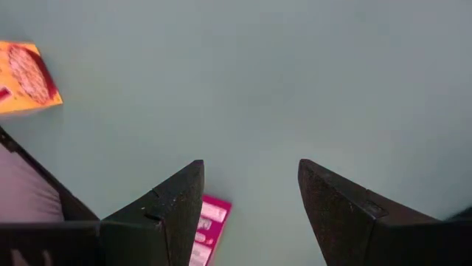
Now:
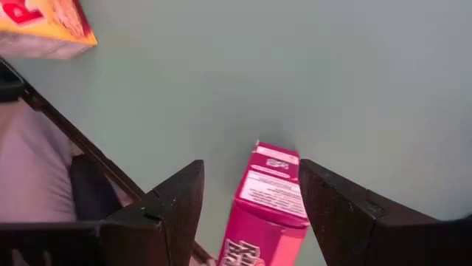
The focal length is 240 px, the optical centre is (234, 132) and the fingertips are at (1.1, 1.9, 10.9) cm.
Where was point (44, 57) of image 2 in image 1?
[15, 116]
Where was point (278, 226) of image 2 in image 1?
out of view
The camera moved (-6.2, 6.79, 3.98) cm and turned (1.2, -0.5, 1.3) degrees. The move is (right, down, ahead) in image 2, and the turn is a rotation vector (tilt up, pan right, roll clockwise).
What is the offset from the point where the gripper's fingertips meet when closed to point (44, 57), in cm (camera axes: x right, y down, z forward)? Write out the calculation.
Same point in image 1: (15, 116)
Lens distortion: small
Without the rotation = (15, 116) rotated by (-1.2, 0.5, -1.3) degrees = (19, 126)
Parallax in y = 126 − 57 = 69 px
Pixels from centre = 126 − 132 = -6 px
Depth = (focal length × move down − pixels from centre × move ahead) ÷ parallax = (240 × 6.79 − (-6) × 3.98) ÷ 69 = (1629.6 − (-23.88)) ÷ 69 = 1653.48 ÷ 69 = 24.0 cm
Right of the camera ≈ -19.3 cm
Down from the camera ≈ -7.6 cm
From the fingertips = (right, down, depth) − fingertips = (-19.3, -7.6, 24.0) − (1.1, 1.9, 10.9) = (-20.4, -9.5, 13.1) cm
Would the fingertips close on that exact spot? no
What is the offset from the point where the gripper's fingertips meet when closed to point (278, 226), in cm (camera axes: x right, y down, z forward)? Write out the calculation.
Same point in image 1: out of view, so can't triangulate
Depth by eye ≈ 12.4 cm
Right of the camera = (x − centre x) × depth ÷ focal length = (278 − 234) × 12.4 ÷ 240 = 2.3 cm
Down from the camera = (y − centre y) × depth ÷ focal length = (226 − 132) × 12.4 ÷ 240 = 4.9 cm
From the fingertips = (right, down, depth) − fingertips = (2.3, 4.9, 12.4) − (1.1, 1.9, 10.9) = (1.2, 3.0, 1.5) cm
Would the fingertips close on that exact spot? no
